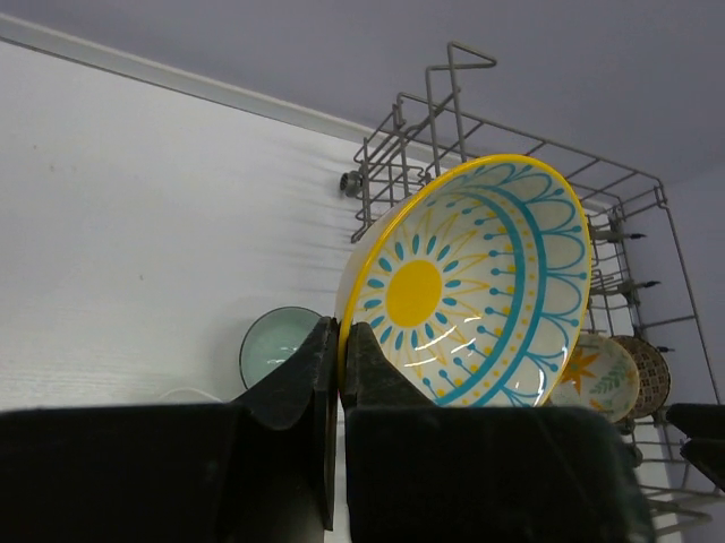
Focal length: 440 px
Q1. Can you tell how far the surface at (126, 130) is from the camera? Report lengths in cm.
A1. Estimated at 49.5 cm.

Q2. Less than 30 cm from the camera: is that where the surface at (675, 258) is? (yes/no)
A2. no

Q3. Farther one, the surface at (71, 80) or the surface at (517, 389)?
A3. Farther: the surface at (71, 80)

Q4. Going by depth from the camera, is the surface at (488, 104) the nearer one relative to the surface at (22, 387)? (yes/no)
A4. no

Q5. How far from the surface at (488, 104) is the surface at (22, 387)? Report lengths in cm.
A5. Looks like 62.6 cm.

